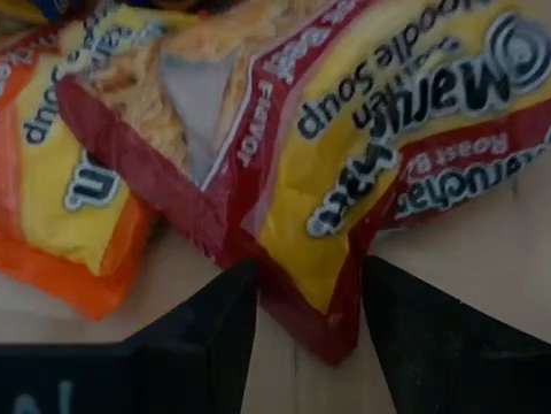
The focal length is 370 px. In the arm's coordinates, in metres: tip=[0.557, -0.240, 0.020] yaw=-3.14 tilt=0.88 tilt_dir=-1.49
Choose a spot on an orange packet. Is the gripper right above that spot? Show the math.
Orange packet: pixel (15, 173)
Spot straight below the gripper: (315, 275)
Gap right in the picture ≈ -0.094 m
Gap up in the picture ≈ 0.031 m
Picture right, in the arm's axes = (cos(yaw), sin(yaw)) = (cos(-3.14), sin(-3.14)) = (-1.000, -0.002)
Picture up, in the arm's axes = (-sin(yaw), cos(yaw)) = (0.002, -1.000)
Move = gap right × picture right + gap up × picture up = -0.094 × (-1.000, -0.002) + 0.031 × (0.002, -1.000) = (0.094, -0.031) m
New position = tip + move = (0.557, -0.240) + (0.094, -0.031) = (0.651, -0.271) m
Length of the move = √(0.094² + (-0.031)²) = 0.099 m
Lined up (within 0.02 m)? 0.099 ≥ 0.02, so no
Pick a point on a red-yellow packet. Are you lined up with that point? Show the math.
Red-yellow packet: pixel (370, 128)
Spot straight below the gripper: (315, 275)
Gap right in the picture ≈ 0.016 m
Gap up in the picture ≈ 0.028 m
Picture right, in the arm's axes = (cos(yaw), sin(yaw)) = (cos(-3.14), sin(-3.14)) = (-1.000, -0.002)
Picture up, in the arm's axes = (-sin(yaw), cos(yaw)) = (0.002, -1.000)
Move = gap right × picture right + gap up × picture up = 0.016 × (-1.000, -0.002) + 0.028 × (0.002, -1.000) = (-0.016, -0.028) m
New position = tip + move = (0.557, -0.240) + (-0.016, -0.028) = (0.541, -0.268) m
Length of the move = √((-0.016)² + (-0.028)²) = 0.032 m
Lined up (within 0.02 m)? 0.032 ≥ 0.02, so no
